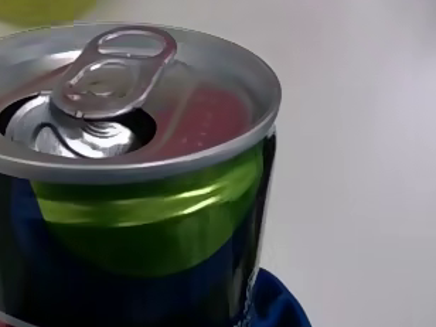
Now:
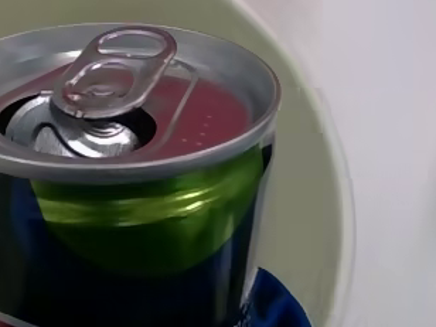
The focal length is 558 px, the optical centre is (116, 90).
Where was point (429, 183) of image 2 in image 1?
out of view
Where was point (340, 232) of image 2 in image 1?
out of view
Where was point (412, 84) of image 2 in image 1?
out of view
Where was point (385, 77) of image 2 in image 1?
out of view
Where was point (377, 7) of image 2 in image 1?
out of view
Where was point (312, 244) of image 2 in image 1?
out of view
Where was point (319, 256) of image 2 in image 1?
out of view
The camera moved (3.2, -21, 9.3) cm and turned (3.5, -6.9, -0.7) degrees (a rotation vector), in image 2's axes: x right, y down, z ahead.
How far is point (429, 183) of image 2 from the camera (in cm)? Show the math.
In image 1: out of view, so can't triangulate
Depth by eye: about 47.7 cm
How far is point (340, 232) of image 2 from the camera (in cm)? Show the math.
In image 1: out of view, so can't triangulate
Depth by eye: about 21.0 cm
